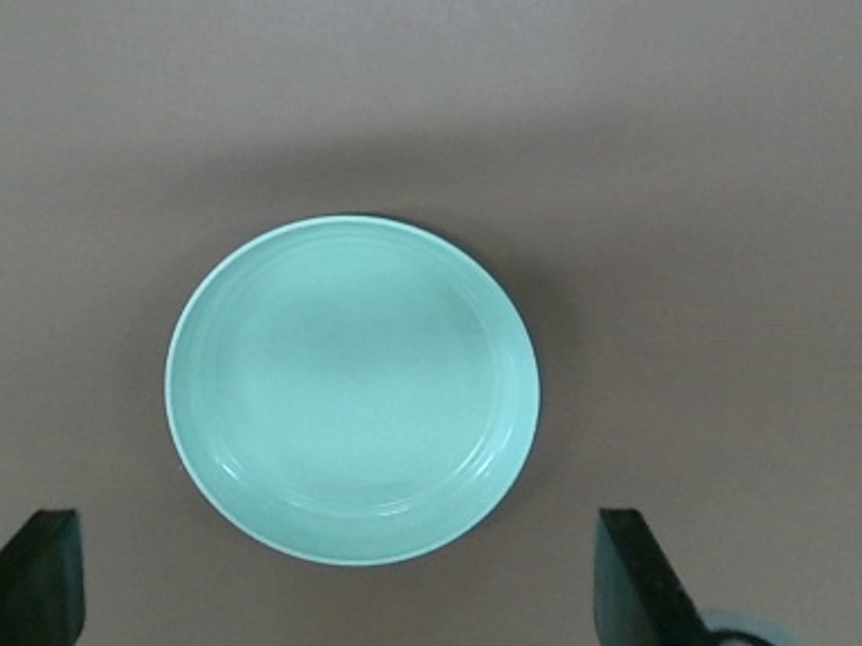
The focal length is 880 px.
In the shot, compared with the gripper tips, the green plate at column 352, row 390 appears higher.
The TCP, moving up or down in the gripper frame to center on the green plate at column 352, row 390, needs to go 7.2 centimetres down.
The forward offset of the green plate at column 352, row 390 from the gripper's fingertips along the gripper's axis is 31.6 centimetres.
